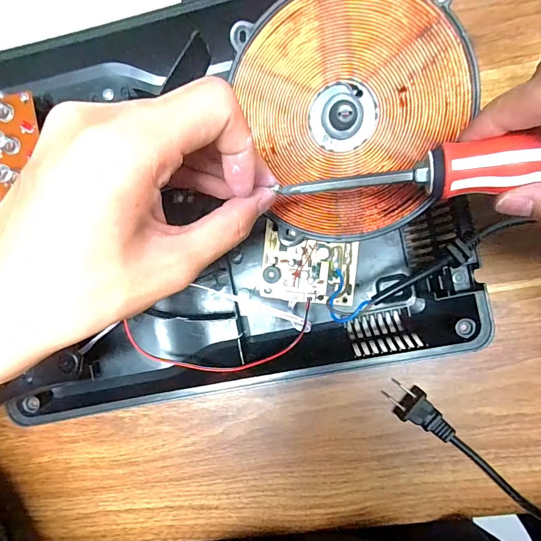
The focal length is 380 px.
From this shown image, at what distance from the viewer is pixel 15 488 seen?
1.059ft

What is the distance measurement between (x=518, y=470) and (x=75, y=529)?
36.3cm

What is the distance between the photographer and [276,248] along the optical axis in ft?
0.961

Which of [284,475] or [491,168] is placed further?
[284,475]

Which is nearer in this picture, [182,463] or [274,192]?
[274,192]

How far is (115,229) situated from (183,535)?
29.0 cm

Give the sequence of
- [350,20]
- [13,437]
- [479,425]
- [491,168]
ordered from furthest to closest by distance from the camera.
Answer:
[13,437] → [479,425] → [350,20] → [491,168]

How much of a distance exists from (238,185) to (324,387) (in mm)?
195

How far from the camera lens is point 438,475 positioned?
29.3 centimetres

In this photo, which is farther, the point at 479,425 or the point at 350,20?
the point at 479,425

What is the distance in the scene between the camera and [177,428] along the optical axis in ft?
1.028

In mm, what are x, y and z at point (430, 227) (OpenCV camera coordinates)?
(114, -30, 276)

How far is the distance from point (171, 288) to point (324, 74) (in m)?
0.175

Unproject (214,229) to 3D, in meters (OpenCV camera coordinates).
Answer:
(-0.026, -0.019, 0.176)

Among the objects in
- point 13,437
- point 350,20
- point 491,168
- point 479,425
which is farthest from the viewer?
point 13,437

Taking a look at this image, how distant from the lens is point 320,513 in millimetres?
300

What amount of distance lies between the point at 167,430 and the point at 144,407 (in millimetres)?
27

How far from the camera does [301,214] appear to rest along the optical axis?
271 millimetres

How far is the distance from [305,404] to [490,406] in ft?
0.460

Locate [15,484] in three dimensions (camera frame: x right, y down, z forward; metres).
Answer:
(-0.222, 0.186, 0.323)

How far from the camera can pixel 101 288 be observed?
14.7cm

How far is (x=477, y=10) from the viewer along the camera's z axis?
310mm

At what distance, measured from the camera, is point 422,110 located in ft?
0.796
